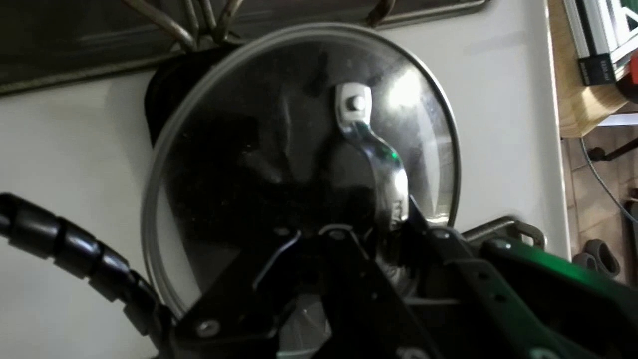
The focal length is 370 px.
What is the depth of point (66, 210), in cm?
20.9
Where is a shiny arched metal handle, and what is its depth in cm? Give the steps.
Position in the image: (353, 103)
Edge pixels: (347, 83), (400, 227)
Apparent span = √((400 − 347)² + (227 − 83)²) = 153 px
Physical span ≈ 6.6 cm
Distance = focal length × physical span ÷ apparent span = 370 × 6.6 ÷ 153 = 16.0 cm
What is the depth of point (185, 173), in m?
0.157
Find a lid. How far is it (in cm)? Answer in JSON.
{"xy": [264, 167], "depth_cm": 16.4}
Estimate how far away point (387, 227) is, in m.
0.136
